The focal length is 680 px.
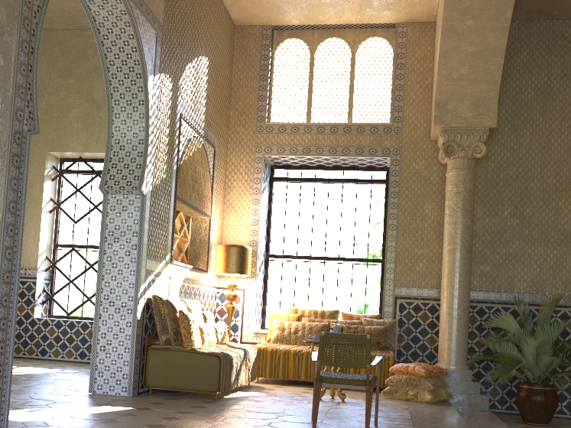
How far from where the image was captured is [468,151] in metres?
13.9

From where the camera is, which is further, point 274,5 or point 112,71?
point 274,5

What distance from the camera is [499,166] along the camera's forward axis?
14.7 metres

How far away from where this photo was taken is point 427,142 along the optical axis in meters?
15.0

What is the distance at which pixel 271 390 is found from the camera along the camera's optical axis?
12217mm

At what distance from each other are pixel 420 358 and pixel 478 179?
399 cm

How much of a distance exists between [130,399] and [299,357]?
440 centimetres

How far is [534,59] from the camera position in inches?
588

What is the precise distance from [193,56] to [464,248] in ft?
21.1

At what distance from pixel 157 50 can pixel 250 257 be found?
5.02 metres

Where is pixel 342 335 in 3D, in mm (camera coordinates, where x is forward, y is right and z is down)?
(8258, 697, 1500)

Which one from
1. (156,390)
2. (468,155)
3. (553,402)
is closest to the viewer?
(156,390)

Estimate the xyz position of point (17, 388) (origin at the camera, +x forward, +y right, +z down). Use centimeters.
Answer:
(1014, -415, 269)

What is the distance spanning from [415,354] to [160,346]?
6.19 meters

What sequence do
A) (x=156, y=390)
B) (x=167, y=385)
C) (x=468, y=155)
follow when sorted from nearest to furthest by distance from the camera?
(x=167, y=385), (x=156, y=390), (x=468, y=155)

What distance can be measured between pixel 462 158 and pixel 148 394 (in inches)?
305

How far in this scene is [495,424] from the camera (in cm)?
1091

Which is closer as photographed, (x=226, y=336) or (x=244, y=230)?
(x=226, y=336)

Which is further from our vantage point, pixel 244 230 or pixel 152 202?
pixel 244 230

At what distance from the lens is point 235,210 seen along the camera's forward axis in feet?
50.5

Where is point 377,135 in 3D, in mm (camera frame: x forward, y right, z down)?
(15163, 2021, -1699)

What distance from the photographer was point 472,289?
14334 mm

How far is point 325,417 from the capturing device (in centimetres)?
919
